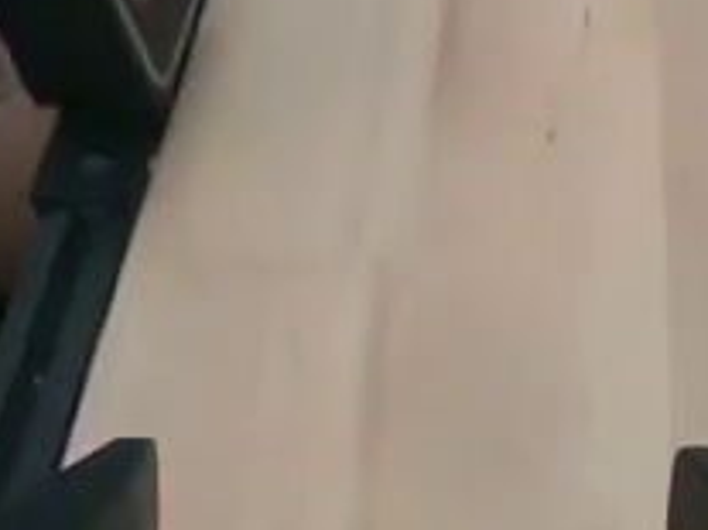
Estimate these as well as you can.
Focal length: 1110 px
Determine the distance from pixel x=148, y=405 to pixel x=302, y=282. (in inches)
1.5 inches

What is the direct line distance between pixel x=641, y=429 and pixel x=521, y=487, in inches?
0.9 inches

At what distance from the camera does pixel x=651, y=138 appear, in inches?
8.7 inches

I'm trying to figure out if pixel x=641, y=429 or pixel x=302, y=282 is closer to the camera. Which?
pixel x=641, y=429

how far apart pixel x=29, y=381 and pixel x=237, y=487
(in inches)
1.9 inches

